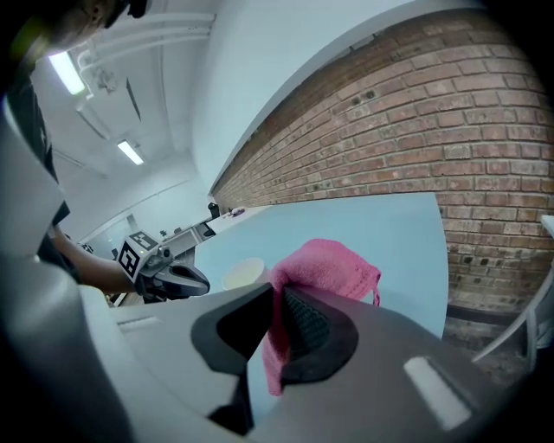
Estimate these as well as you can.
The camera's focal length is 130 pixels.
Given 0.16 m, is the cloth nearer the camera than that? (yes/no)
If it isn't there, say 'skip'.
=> yes
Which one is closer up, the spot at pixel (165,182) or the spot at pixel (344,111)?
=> the spot at pixel (344,111)
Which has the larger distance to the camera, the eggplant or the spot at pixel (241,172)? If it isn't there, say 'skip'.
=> skip
